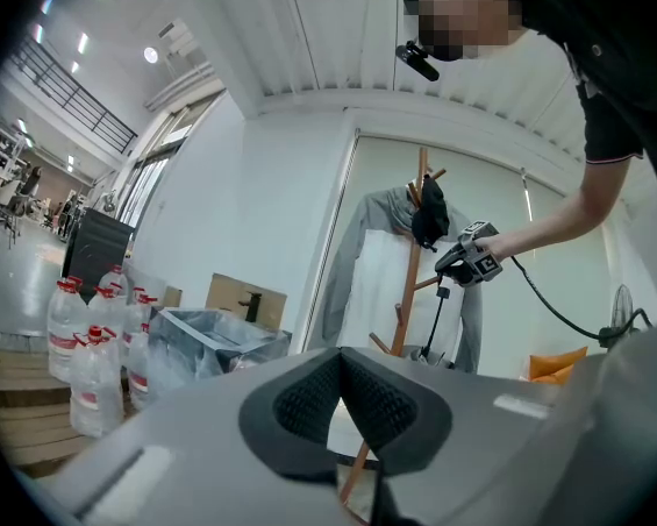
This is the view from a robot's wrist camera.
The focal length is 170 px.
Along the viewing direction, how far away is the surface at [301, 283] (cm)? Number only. 102
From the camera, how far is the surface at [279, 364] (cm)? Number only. 9
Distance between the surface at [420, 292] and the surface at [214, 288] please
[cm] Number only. 124
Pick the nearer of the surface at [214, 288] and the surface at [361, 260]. surface at [361, 260]
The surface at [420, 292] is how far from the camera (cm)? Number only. 53
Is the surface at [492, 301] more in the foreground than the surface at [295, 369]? no
